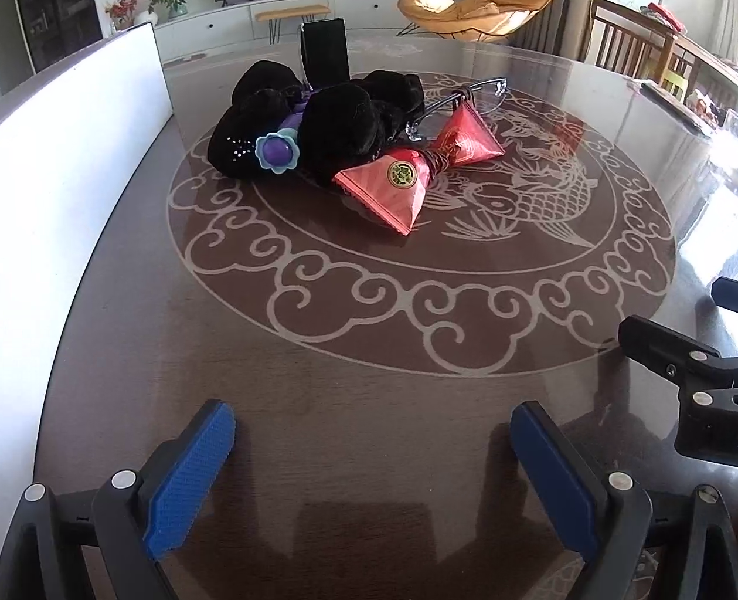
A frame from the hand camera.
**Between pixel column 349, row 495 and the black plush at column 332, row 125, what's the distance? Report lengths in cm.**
16 centimetres.

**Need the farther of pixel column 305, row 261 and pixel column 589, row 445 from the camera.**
Pixel column 305, row 261.

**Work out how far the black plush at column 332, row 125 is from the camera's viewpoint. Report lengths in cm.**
16 centimetres.

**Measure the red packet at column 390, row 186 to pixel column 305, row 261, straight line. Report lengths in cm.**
5 centimetres.

